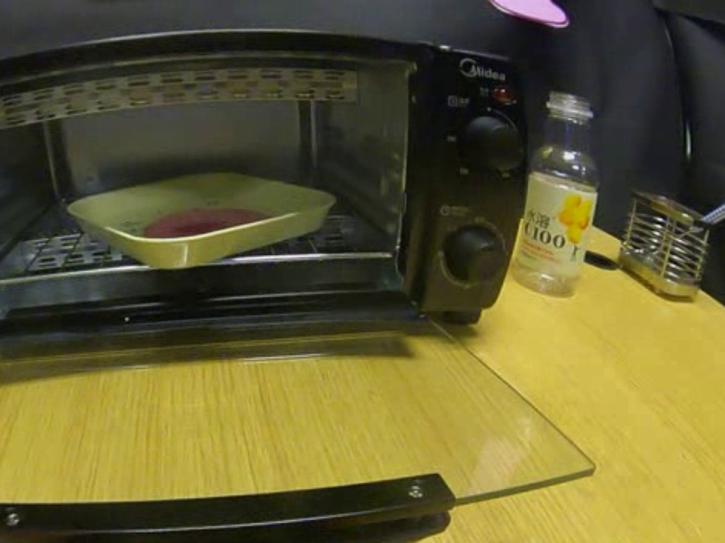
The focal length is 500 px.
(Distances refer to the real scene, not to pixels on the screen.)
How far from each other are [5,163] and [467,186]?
28.4 centimetres

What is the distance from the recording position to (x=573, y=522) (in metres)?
0.17

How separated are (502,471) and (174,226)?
227mm

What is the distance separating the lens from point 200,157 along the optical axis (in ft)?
1.47

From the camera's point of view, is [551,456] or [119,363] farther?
[119,363]

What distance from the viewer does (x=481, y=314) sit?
338 mm

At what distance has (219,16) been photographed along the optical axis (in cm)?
51.0

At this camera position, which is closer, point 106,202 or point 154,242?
point 154,242

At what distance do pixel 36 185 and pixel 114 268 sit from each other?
6.38 inches

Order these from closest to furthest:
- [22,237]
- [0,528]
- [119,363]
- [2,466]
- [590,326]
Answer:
1. [0,528]
2. [2,466]
3. [119,363]
4. [22,237]
5. [590,326]

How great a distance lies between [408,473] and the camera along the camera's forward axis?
0.633 feet

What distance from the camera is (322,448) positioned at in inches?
7.88

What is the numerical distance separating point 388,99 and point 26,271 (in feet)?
0.78

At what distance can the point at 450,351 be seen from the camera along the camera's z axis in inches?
11.44

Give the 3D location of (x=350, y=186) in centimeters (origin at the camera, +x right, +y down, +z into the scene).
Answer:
(-0.6, -7.1, 36.2)

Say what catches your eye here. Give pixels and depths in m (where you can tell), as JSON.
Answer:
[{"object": "electric oven", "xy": [210, 185]}, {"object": "door handle", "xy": [217, 516], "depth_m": 0.102}, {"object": "clear bottle", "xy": [556, 197]}, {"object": "wire holder", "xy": [667, 240]}, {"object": "light wooden table", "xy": [687, 500]}]

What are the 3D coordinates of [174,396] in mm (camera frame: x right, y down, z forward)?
(-91, 69, 220)

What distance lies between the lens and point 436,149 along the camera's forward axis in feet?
0.82
